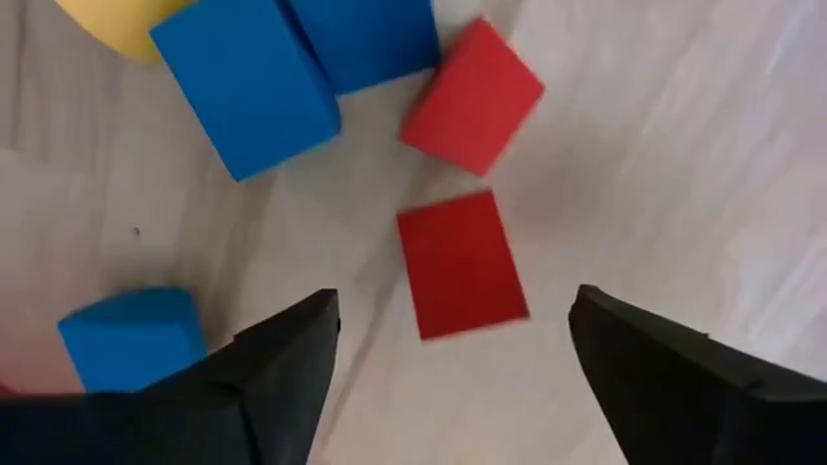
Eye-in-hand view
Q1. How far away from the viewer does the flat red block at (461,264) sit? Report lengths in cm. Number only.
A1. 12.1

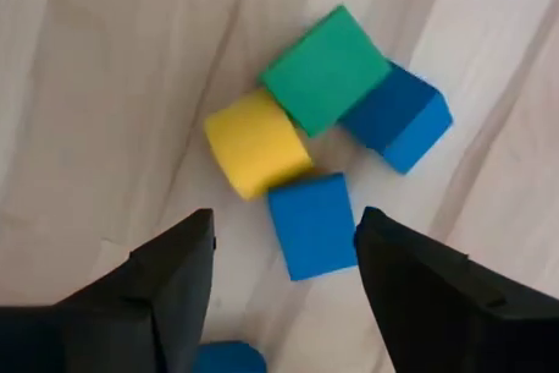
Q2. How far away from the viewer does the green cube at (322,69) sit? Report lengths in cm. Number only.
A2. 14.1

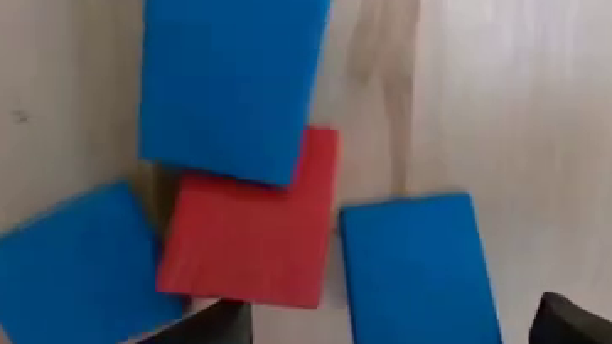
Q3. How far away from the viewer does the red block at (253,235) sit? Report lengths in cm. Number only.
A3. 10.3

